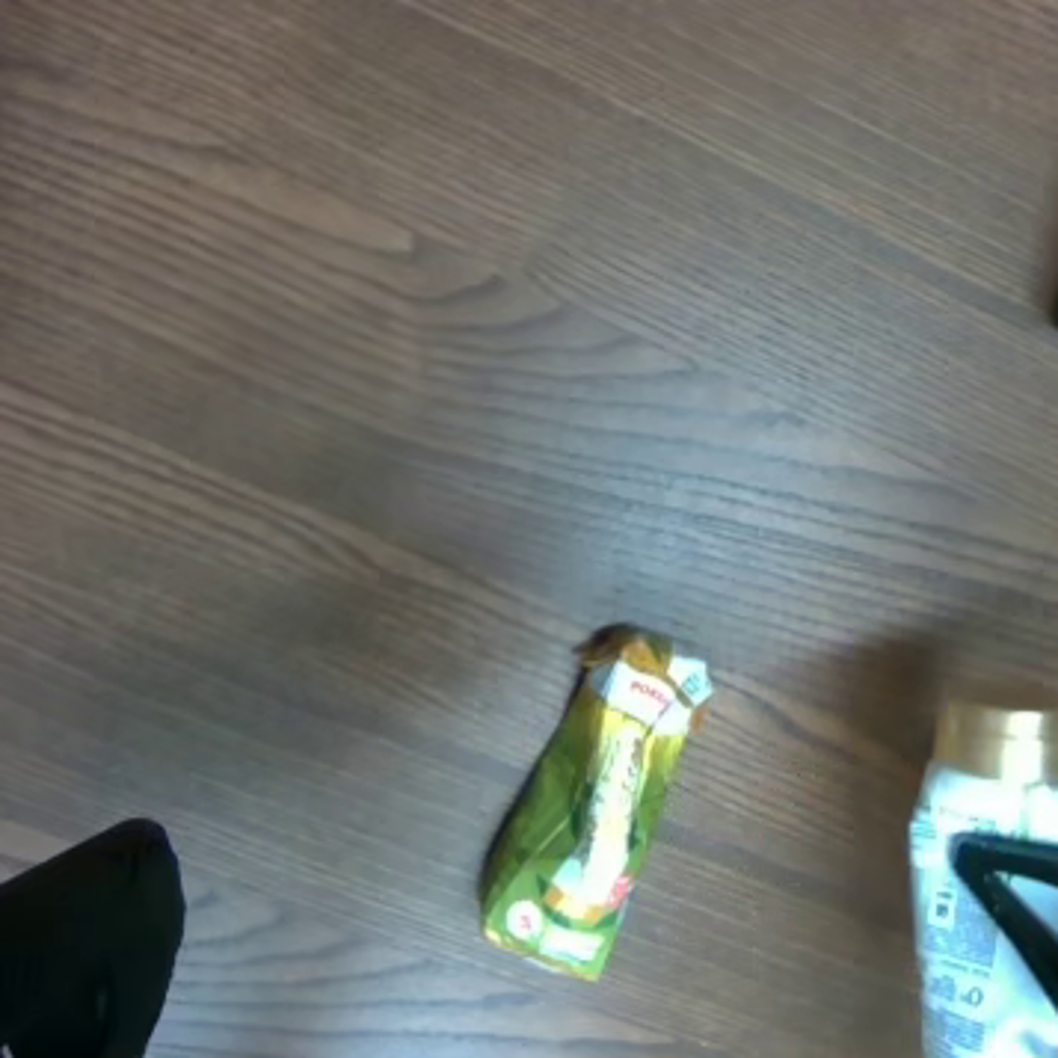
**Question:** Compared to 7 cm, is the yellow-green packet near (x=576, y=840) wider? Write 1 for yes and 0 for no.
**Answer:** 0

**Question:** How long is the yellow-green packet near (x=576, y=840) in centimetres?
**Answer:** ~13.6 cm.

**Question:** camera to the yellow-green packet near (x=576, y=840) distance pls
(Unit: centimetres)
**Answer:** ~37.8 cm.

